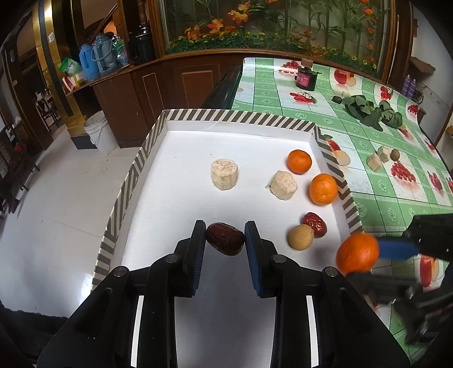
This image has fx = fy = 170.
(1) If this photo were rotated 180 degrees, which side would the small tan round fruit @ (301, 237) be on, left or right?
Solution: left
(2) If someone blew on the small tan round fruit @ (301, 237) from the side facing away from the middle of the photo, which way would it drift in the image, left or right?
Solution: left
